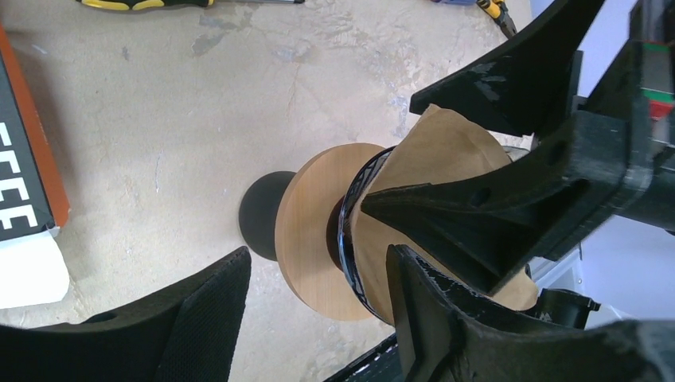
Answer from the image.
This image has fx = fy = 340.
**Question:** is the gripper right of the brown paper coffee filter near (448, 151)
Answer in JSON.
**Answer:** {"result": false}

**Question:** What is the forward (approach-axis) distance from the jaw tips to the brown paper coffee filter near (448, 151), in meters? Answer in JSON.
**Answer:** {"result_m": 0.046}

